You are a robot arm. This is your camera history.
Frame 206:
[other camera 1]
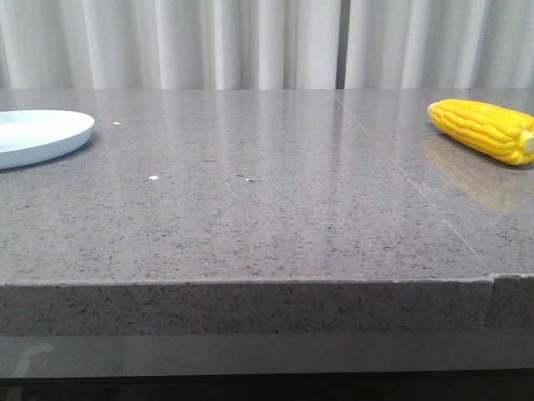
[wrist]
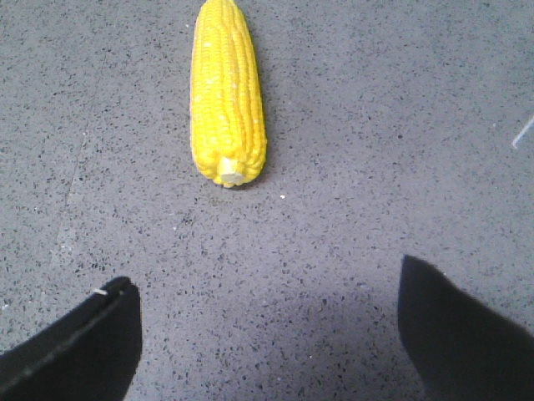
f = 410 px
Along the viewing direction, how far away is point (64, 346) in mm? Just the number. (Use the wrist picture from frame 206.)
79

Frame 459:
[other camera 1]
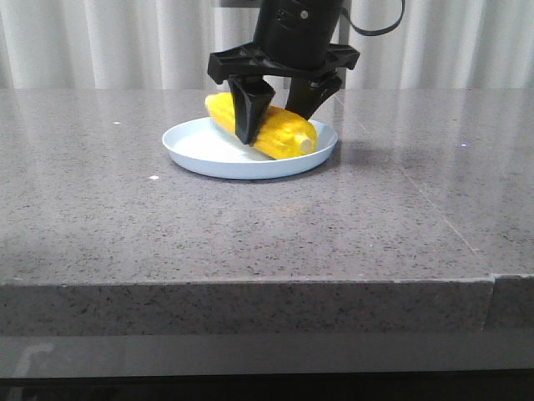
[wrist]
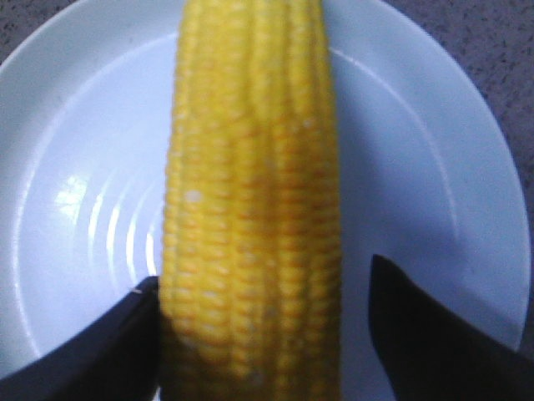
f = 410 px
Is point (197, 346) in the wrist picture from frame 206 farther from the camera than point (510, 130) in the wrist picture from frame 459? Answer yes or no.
yes

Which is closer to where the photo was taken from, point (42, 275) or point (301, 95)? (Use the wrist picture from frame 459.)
point (301, 95)

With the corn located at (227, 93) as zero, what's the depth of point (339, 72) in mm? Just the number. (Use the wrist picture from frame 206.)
71

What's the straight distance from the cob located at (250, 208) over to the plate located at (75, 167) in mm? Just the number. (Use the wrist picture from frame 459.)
81

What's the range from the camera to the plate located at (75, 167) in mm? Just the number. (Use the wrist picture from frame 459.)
142

